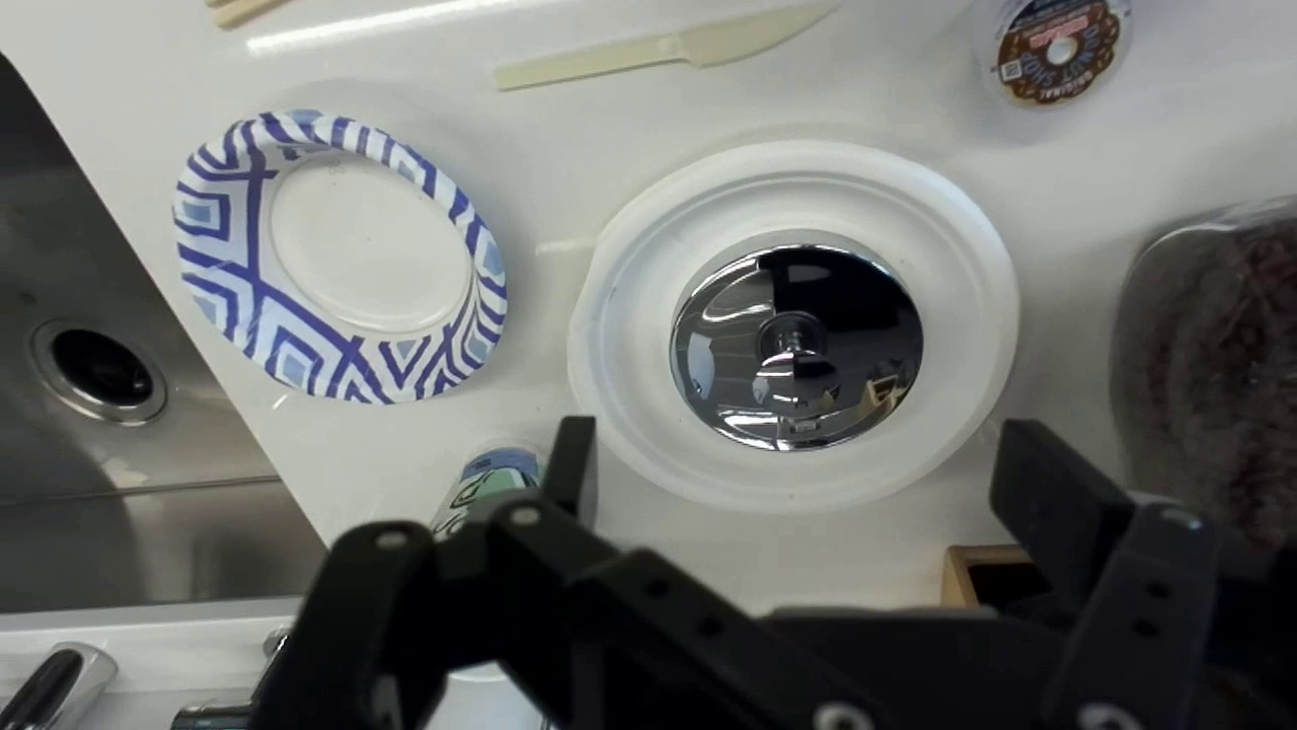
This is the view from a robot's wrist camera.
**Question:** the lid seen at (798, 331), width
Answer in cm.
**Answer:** About 12.6 cm, judging by the image.

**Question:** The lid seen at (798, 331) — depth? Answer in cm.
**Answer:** I'd say 37.8 cm.

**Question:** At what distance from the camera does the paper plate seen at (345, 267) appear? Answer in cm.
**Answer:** The depth is 37.9 cm.

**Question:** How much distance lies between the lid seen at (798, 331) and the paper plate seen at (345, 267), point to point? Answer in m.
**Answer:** I'd say 0.233 m.

